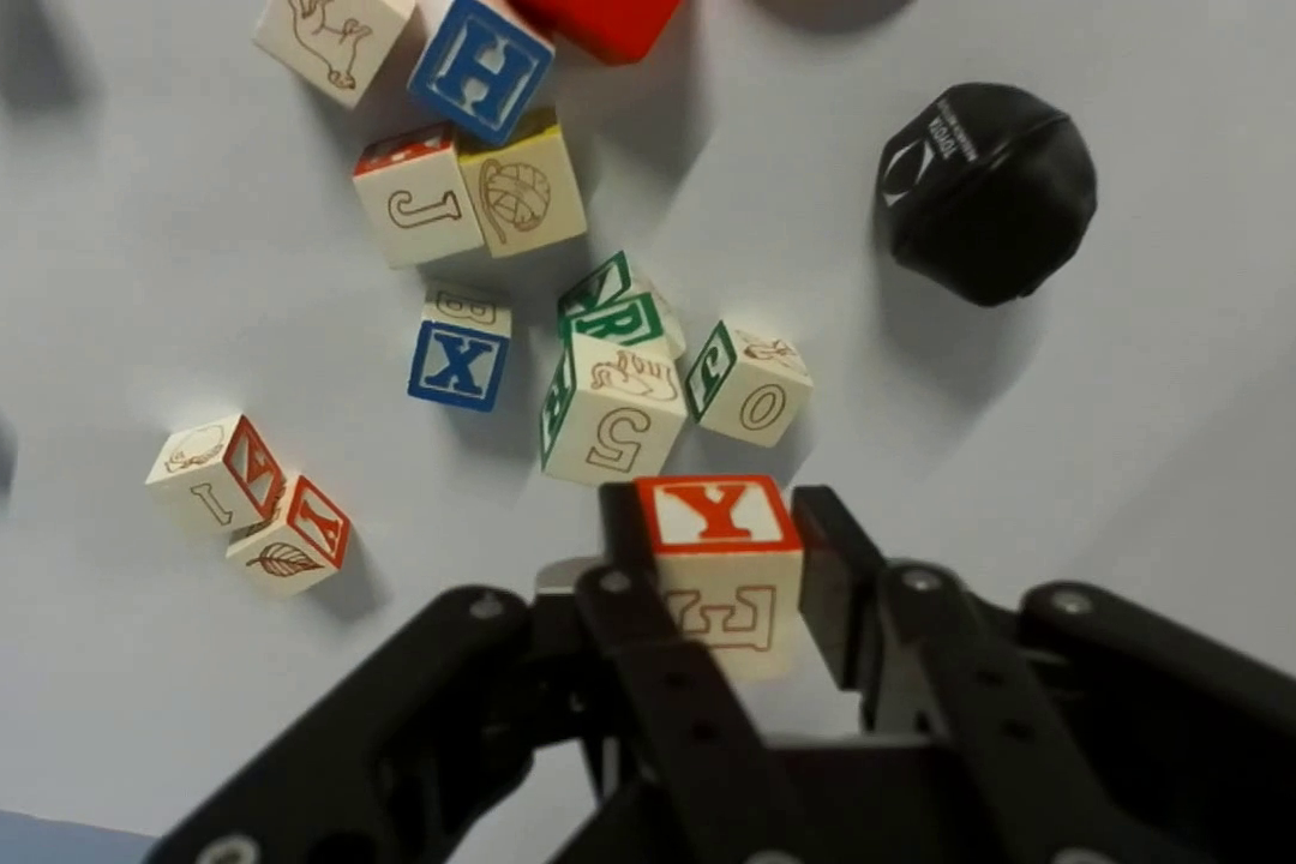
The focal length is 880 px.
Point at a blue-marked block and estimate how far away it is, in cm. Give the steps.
Position in the image: (462, 355)
Edges: (414, 356), (500, 375)
Apparent size = √((500 − 414)² + (375 − 356)²) = 88 px
True size ≈ 2.8 cm
Distance = focal length × true size ÷ apparent size = 880 × 2.8 ÷ 88 = 28.0 cm
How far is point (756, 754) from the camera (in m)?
0.085
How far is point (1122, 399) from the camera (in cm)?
33.4
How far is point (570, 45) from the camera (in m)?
0.256
